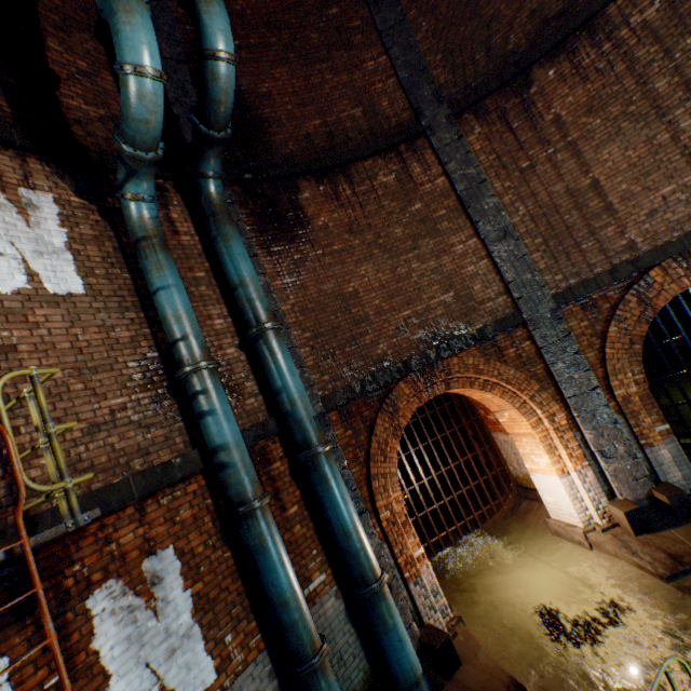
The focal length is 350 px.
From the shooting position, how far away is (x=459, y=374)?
24.0 feet

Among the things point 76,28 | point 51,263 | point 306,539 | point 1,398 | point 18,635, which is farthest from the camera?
point 76,28

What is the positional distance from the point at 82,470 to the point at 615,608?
8.16m

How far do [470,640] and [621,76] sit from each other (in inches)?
426

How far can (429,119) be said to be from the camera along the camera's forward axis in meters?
8.03

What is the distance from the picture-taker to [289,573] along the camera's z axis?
14.8 feet

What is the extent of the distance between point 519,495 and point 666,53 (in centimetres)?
1024

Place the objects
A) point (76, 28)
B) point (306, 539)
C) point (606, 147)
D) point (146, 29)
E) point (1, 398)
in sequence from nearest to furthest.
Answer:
1. point (1, 398)
2. point (146, 29)
3. point (306, 539)
4. point (76, 28)
5. point (606, 147)

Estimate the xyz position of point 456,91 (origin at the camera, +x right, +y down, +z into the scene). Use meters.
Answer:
(2.60, -5.96, 8.10)

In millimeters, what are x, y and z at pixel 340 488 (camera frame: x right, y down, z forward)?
(-76, 2232, 5391)

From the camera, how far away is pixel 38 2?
5.50 m

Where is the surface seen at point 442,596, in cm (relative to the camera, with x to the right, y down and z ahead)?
(176, 456, 628)

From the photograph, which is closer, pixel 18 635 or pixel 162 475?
pixel 18 635

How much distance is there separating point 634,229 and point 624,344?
92.1 inches

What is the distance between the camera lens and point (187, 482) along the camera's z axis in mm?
4625

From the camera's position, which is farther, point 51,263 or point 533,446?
point 533,446

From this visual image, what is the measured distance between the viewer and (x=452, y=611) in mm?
6352

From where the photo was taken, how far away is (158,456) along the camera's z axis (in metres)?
4.49

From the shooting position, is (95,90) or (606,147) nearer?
(95,90)

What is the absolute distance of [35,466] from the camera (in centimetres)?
351

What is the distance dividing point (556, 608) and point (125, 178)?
9923mm

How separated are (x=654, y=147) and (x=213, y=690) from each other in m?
11.1

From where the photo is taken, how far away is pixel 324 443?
546 cm
